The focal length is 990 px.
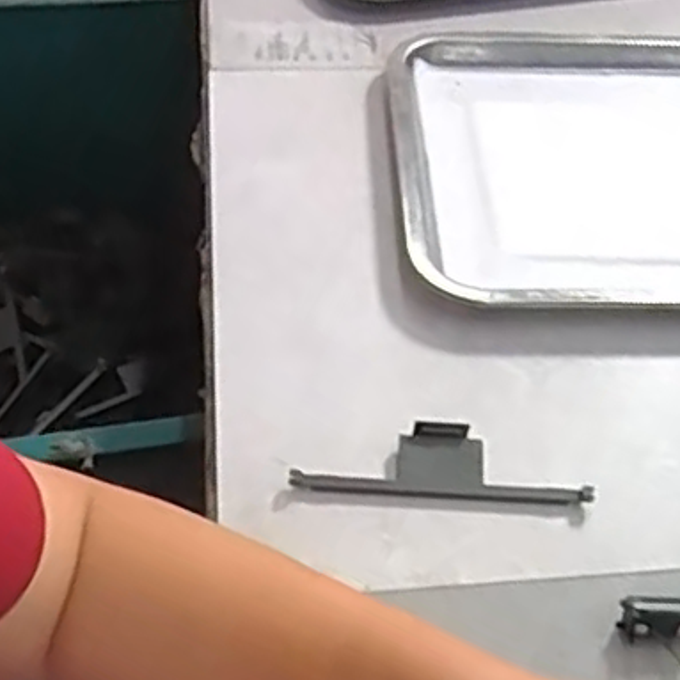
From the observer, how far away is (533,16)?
2.394 feet

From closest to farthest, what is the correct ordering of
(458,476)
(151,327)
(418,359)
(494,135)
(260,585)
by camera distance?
(260,585)
(458,476)
(418,359)
(494,135)
(151,327)

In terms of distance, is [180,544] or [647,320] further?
[647,320]

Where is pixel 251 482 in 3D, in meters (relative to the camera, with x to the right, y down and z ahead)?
(-0.041, 0.066, 0.456)

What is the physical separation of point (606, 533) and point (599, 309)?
0.132 meters

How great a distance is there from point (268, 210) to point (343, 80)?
0.140 metres

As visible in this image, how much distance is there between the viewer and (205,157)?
24.70 inches

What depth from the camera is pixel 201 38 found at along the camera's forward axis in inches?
27.81

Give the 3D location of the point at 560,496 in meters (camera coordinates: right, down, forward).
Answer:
(0.103, 0.073, 0.455)

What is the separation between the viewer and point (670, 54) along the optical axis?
0.687m

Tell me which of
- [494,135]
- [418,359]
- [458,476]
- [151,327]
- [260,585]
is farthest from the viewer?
[151,327]

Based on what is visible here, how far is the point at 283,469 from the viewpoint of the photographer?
45.7cm

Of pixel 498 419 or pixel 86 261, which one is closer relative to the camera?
pixel 498 419

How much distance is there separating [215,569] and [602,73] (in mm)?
482

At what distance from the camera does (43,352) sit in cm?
83.3

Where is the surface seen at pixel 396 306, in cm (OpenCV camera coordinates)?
(3.1, -1.8, 53.7)

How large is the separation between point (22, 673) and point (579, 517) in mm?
249

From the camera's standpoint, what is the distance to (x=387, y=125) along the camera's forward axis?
62.9 cm

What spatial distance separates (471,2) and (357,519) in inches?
17.70

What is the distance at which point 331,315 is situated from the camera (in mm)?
531

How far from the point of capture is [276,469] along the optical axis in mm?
458

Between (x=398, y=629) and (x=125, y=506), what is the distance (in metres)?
0.128
